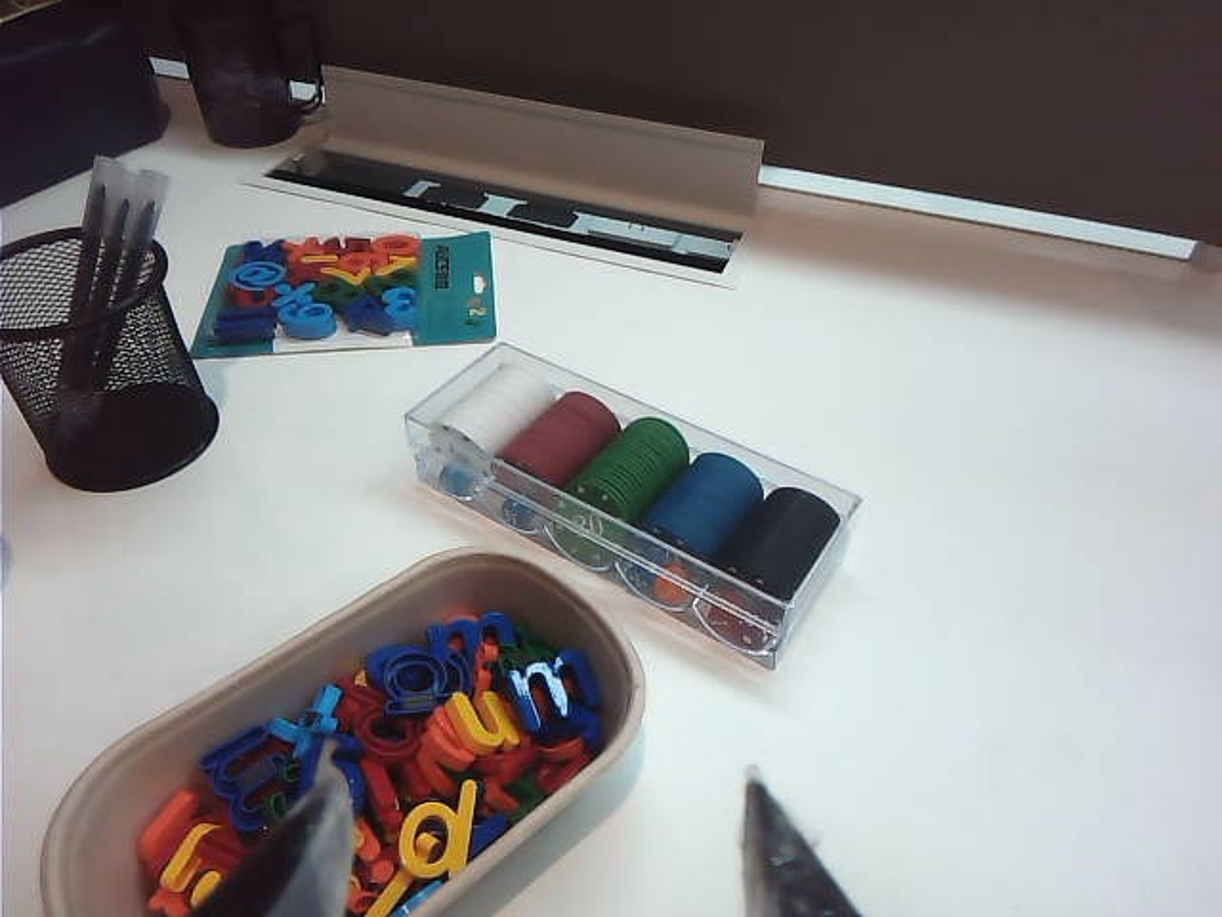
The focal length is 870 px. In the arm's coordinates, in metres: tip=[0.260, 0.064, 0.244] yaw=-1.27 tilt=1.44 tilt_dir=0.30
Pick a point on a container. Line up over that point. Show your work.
Container: pixel (94, 365)
Going straight down, the gripper lands: below the image
Error right in the image ≈ -0.227 m
Error up in the image ≈ 0.269 m
Image right, in the arm's axes = (cos(yaw), sin(yaw)) = (cos(-1.27), sin(-1.27)) = (0.296, -0.955)
Image up, in the arm's axes = (-sin(yaw), cos(yaw)) = (0.955, 0.296)
Move = error right × image right + error up × image up = -0.227 × (0.296, -0.955) + 0.269 × (0.955, 0.296) = (0.190, 0.296) m
New position = tip + move = (0.260, 0.064) + (0.190, 0.296) = (0.450, 0.360) m
Distance to move = √(0.190² + 0.296²) = 0.352 m
Already lined up (within 0.02 m)? 0.352 ≥ 0.02, so no
